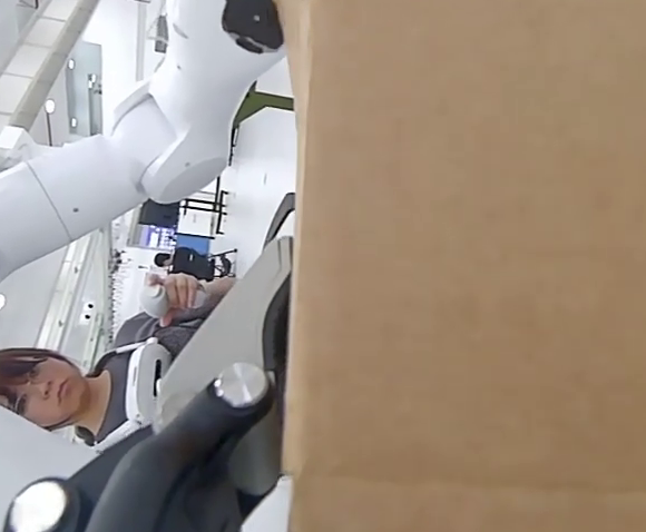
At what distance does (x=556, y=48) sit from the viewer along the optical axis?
80 millimetres

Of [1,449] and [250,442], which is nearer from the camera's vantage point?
[250,442]

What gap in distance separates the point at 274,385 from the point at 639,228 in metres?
0.06

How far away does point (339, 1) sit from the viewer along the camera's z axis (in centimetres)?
8.4

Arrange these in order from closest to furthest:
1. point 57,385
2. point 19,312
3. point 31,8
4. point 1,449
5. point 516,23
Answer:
1. point 516,23
2. point 1,449
3. point 57,385
4. point 19,312
5. point 31,8

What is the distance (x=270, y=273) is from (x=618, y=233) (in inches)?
2.47

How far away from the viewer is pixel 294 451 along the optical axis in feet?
0.19

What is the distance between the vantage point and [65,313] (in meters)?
5.30

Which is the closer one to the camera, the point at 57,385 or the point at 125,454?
the point at 125,454

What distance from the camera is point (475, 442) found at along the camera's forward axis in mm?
57

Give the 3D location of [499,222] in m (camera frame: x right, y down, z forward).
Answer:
(0.023, -0.006, 0.069)

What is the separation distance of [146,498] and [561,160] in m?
0.07

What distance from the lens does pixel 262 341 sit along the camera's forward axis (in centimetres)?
9.2

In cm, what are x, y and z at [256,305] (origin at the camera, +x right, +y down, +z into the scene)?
(-1.3, 0.7, 10.0)

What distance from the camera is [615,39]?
3.17 inches

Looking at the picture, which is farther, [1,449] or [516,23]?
[1,449]

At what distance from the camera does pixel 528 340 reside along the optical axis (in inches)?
2.46

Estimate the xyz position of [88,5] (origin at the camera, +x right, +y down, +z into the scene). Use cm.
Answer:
(-285.1, -313.8, 605.7)

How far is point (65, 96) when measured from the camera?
5.89 meters

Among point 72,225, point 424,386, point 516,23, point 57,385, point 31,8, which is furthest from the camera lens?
point 31,8

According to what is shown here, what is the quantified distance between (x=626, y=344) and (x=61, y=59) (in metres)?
6.96

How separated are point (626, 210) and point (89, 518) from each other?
0.08 m
